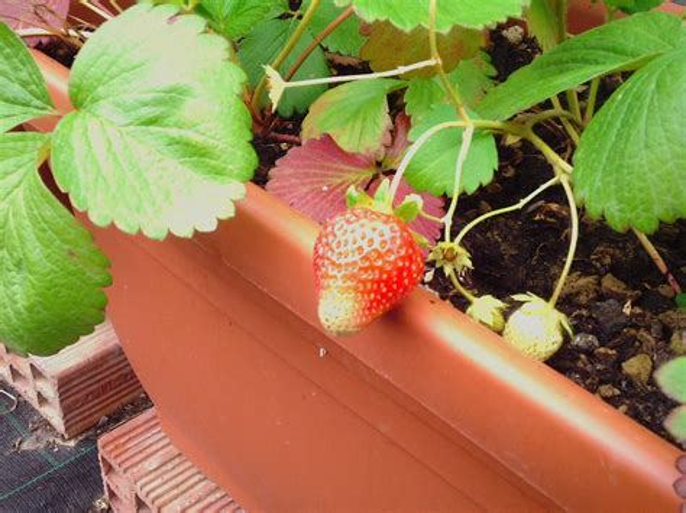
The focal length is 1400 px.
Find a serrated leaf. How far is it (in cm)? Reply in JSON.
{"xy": [583, 61], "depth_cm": 40.1}
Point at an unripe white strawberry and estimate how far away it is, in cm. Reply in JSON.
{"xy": [536, 327], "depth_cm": 36.1}
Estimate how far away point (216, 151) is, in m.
0.37
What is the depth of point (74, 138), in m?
0.38
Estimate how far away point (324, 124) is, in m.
0.44
